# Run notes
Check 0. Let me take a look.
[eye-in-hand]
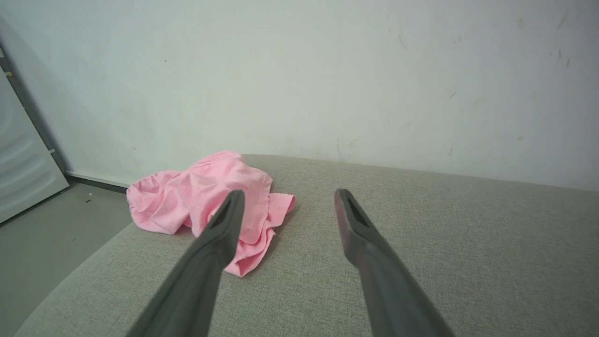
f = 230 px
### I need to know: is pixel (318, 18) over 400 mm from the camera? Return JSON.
{"answer": true}

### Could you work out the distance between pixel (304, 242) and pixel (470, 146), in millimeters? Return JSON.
{"answer_mm": 466}

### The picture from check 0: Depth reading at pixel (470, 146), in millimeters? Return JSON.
{"answer_mm": 512}

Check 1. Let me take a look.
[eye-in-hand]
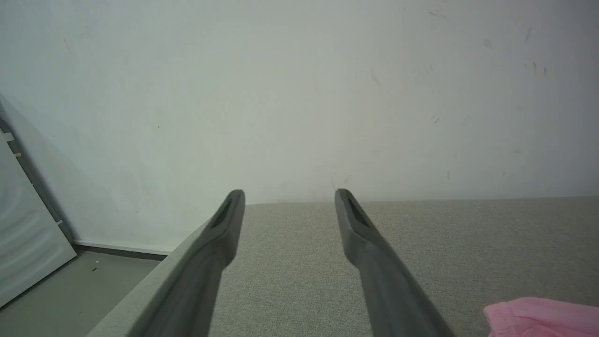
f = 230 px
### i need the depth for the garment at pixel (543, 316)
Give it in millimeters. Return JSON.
{"answer_mm": 157}

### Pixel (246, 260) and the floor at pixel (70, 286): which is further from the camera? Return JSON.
{"answer": "floor at pixel (70, 286)"}

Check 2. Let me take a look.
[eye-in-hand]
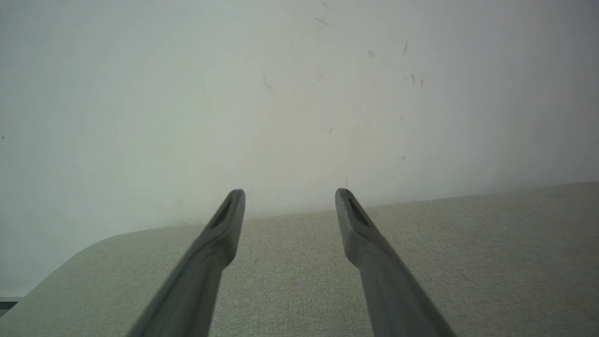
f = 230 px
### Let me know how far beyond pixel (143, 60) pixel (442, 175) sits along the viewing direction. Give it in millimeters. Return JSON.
{"answer_mm": 102}

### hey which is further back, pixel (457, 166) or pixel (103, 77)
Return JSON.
{"answer": "pixel (457, 166)"}

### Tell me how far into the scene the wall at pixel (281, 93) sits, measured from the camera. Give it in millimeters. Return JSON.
{"answer_mm": 451}

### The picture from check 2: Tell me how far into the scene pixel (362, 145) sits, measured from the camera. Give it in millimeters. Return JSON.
{"answer_mm": 496}

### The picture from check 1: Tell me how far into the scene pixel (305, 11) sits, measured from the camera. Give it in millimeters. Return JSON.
{"answer_mm": 460}

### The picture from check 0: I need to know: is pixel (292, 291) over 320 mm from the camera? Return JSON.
{"answer": false}

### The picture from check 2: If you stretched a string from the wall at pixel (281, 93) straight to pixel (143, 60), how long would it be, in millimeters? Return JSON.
{"answer_mm": 264}

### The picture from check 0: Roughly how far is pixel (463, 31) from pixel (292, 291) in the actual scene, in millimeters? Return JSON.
{"answer_mm": 525}

